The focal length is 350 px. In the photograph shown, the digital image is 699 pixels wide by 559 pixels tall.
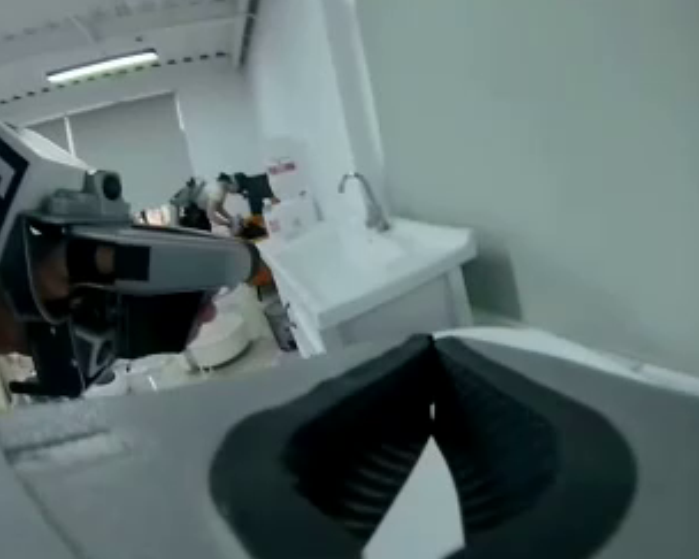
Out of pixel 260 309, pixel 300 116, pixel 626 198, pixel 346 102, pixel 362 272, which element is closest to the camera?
pixel 626 198

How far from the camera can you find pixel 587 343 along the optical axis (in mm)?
932

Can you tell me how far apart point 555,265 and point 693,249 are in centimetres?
41.3

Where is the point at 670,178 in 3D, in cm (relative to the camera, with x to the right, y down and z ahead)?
(66.8, -16.7, 52.1)

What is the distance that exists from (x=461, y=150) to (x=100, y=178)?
43.85 inches

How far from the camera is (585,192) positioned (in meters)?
0.736

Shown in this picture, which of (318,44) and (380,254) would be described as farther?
(318,44)

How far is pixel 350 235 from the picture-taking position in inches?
64.96

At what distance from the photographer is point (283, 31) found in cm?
206.8

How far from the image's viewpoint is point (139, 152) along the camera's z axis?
14.604 feet

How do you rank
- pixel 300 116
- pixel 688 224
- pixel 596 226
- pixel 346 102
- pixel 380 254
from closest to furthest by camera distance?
pixel 688 224, pixel 596 226, pixel 380 254, pixel 346 102, pixel 300 116

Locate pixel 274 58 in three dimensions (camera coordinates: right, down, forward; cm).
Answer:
(-69.8, -176.0, 251.3)

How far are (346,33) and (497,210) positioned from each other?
120.0 centimetres

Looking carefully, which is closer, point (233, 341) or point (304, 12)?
point (304, 12)

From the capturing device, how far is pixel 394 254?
1.249m

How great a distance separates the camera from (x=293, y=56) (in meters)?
2.042

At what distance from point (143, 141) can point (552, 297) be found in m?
5.264

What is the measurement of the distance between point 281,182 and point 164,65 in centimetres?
340.1

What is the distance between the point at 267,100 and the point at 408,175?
94.72 inches

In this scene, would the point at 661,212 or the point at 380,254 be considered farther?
the point at 380,254

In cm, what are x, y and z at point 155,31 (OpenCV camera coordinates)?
(-212.2, -230.2, 281.8)

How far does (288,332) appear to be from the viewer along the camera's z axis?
7.684 ft

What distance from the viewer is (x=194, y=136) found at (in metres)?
4.578
